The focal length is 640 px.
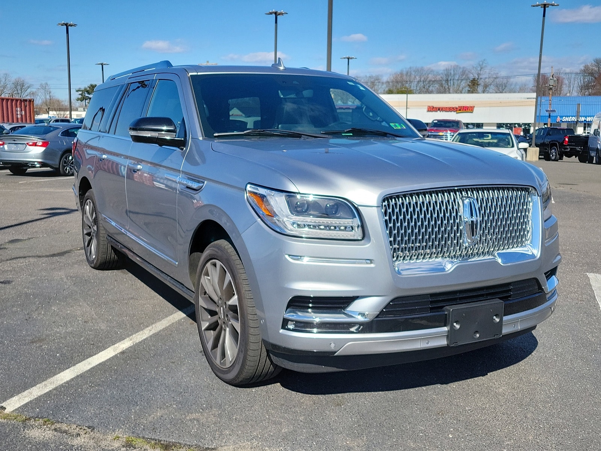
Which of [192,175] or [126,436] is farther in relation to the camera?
[192,175]

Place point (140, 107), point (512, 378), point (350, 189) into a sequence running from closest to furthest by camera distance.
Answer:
1. point (350, 189)
2. point (512, 378)
3. point (140, 107)

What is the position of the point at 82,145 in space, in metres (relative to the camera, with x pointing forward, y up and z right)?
(6.55, 0.82, -2.24)

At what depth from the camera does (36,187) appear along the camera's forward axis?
1513cm

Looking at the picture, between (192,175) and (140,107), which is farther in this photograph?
(140,107)

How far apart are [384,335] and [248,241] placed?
2.65ft

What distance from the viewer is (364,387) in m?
3.66

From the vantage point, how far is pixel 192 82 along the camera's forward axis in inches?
175

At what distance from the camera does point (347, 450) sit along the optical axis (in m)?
2.96

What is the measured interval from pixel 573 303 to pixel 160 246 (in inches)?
137

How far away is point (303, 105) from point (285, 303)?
81.4 inches

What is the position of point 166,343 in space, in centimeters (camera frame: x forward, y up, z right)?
(439, -81, -92)

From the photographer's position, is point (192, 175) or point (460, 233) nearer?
point (460, 233)

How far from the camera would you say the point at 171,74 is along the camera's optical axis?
4.73 m

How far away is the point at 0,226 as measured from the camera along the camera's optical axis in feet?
30.3

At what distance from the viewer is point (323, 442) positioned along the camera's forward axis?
3.04m

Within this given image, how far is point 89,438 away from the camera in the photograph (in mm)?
3051

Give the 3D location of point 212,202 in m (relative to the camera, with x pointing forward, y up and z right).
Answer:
(3.52, 0.13, -0.49)

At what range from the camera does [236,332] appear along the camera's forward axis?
3.51 meters

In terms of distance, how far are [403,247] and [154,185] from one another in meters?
2.04

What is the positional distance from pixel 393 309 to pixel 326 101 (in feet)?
7.47

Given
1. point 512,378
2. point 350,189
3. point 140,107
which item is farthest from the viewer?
point 140,107

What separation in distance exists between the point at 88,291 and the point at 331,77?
286cm
